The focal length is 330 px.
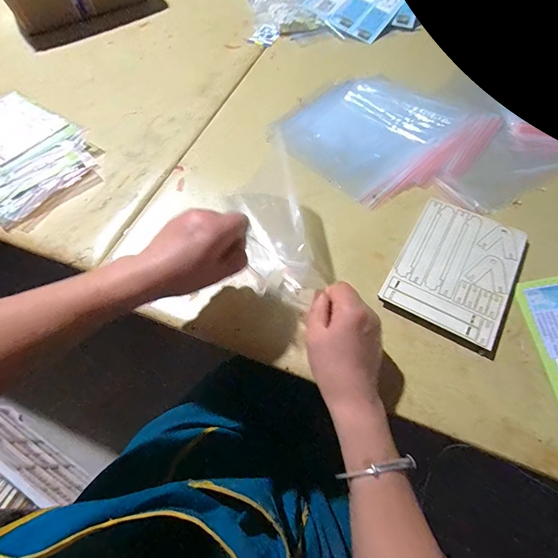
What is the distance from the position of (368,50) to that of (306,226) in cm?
49.3

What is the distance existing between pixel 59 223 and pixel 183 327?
270 mm

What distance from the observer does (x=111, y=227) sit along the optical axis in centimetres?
49.5

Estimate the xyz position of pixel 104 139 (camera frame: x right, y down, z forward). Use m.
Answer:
(-0.312, -0.251, 0.589)

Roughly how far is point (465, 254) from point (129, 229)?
0.461 m

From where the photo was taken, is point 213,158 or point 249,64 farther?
point 249,64

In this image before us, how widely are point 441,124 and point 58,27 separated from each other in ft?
2.959

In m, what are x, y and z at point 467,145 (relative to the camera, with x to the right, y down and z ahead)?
(0.297, -0.212, 0.519)

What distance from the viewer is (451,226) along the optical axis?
1.436 feet

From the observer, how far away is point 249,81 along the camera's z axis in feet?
2.134

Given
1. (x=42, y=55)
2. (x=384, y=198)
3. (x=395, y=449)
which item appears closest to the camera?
(x=395, y=449)

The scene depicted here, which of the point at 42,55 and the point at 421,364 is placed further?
the point at 42,55

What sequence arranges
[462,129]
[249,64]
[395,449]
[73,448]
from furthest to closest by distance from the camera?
[73,448]
[249,64]
[462,129]
[395,449]

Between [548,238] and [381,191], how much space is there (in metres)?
0.228

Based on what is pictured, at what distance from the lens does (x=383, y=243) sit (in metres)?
0.448

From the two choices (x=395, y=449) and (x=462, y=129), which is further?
(x=462, y=129)

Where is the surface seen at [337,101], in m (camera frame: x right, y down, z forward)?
(0.105, -0.318, 0.589)

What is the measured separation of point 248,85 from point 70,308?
546 mm

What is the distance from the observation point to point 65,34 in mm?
800

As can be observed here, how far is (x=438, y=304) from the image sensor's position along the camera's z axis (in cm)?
38.8

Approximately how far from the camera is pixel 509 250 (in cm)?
41.6

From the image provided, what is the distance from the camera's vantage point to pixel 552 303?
38.1cm

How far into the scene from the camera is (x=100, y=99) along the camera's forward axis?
653mm
